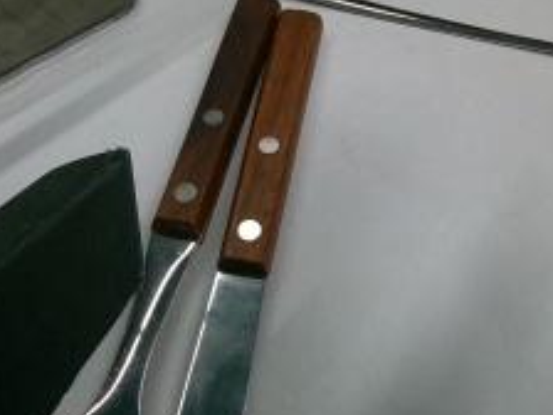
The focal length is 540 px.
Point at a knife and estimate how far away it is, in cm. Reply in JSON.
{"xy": [220, 361], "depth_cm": 12.3}
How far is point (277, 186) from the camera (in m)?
0.149
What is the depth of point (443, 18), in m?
0.215
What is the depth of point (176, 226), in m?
0.139
